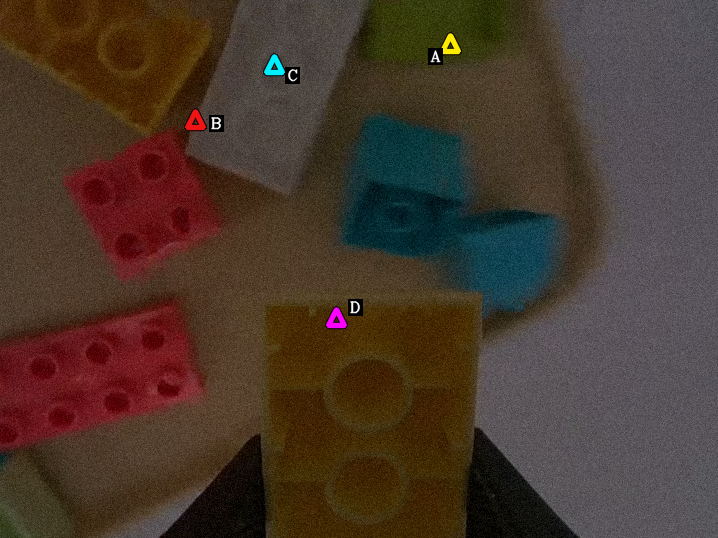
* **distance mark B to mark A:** 0.08m
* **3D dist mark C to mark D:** 0.10m
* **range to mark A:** 0.15m
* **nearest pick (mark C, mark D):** Mark D
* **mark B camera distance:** 0.16m
